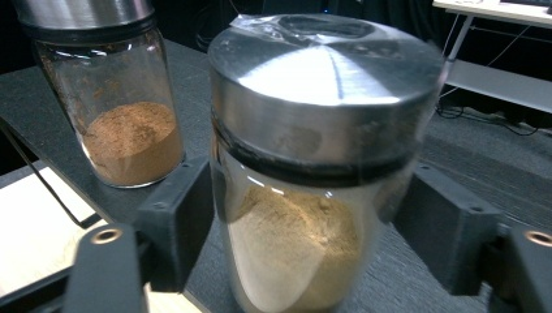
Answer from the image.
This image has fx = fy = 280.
Q1. What distance separates the spot at (517, 98) from the camera? Report lengths in meters. A rough figure will do. Return JSON.
A1. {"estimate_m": 1.5}

Q2. I need to know: is the spot at (14, 202) over 0.9 meters from the camera? Return JSON.
A2. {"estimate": false}

Q3. In three-dimensional space, how far apart are the spot at (61, 197) and the spot at (41, 262)? Report lengths in meters. A rough figure will do. Return JSON.
A3. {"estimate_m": 0.1}

